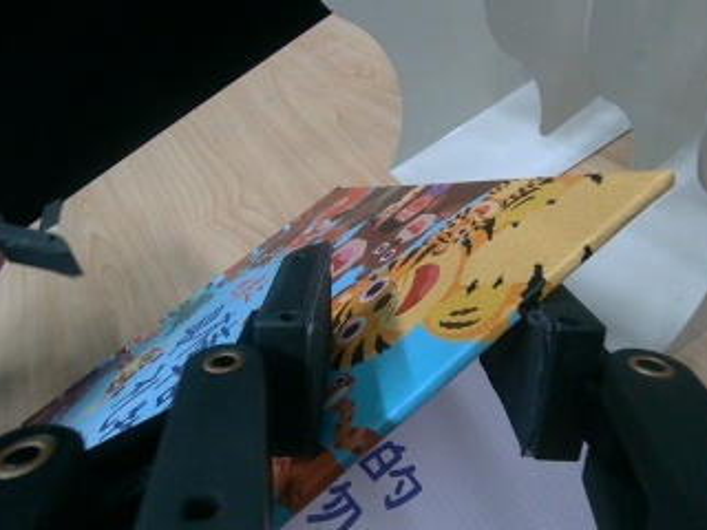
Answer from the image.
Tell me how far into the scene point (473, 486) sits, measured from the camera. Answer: 0.188m
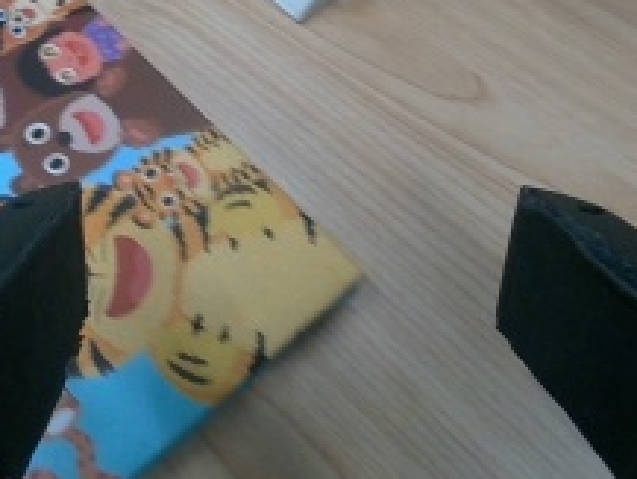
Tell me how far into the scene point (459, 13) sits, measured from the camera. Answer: 0.184m
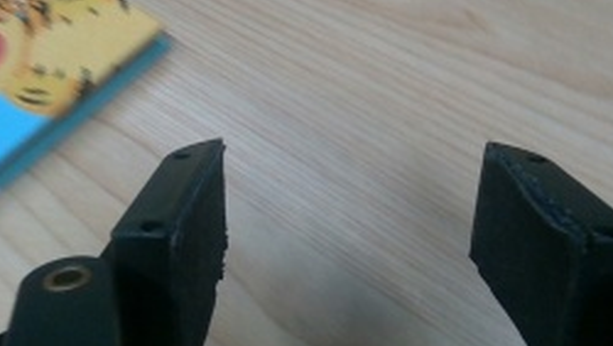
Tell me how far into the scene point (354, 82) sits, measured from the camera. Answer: 0.158m
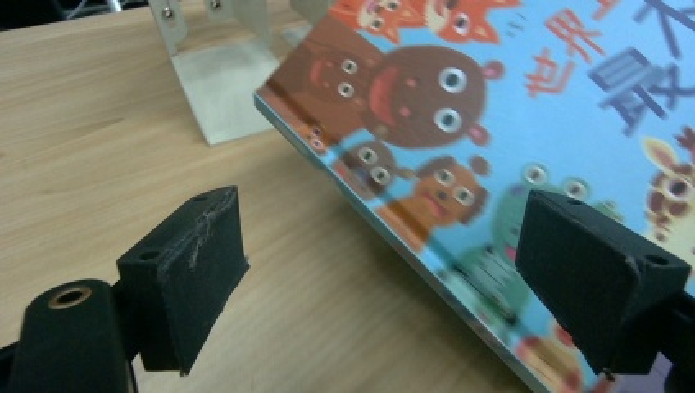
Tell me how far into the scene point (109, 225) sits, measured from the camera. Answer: 0.200m
